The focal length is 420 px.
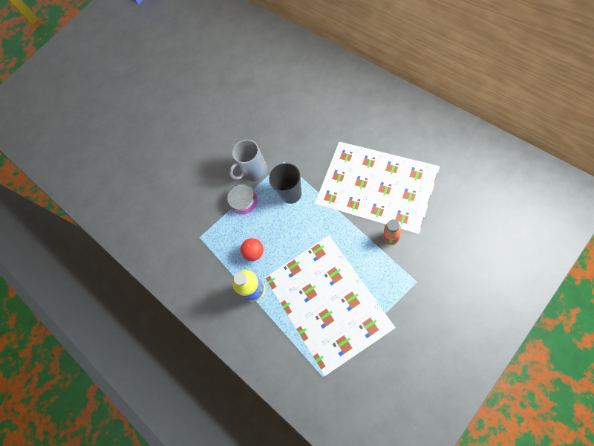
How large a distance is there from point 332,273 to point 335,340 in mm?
172

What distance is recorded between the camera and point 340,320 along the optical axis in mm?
1072

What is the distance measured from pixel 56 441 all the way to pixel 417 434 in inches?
69.90

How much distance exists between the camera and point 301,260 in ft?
3.757

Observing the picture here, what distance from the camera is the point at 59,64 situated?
61.79 inches

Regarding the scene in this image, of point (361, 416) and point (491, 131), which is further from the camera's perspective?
point (491, 131)

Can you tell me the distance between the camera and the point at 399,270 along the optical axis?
1094 millimetres

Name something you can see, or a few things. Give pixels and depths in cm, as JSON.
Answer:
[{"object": "bottle", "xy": [392, 232], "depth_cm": 105.0}, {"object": "cup", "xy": [286, 181], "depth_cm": 120.8}, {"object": "can", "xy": [241, 199], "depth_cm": 120.2}]

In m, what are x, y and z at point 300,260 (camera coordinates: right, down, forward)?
(0.009, 0.102, 1.145)

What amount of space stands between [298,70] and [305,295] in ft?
2.439

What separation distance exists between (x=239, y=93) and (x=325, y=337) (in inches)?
32.61

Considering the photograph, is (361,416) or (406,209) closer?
(361,416)

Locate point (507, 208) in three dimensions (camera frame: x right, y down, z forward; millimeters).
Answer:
(554, -38, 1109)

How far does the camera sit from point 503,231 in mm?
1089

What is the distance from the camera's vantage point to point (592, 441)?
63.70 inches

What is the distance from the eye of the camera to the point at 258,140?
4.294ft

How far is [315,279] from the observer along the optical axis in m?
1.121

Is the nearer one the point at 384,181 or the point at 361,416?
the point at 361,416
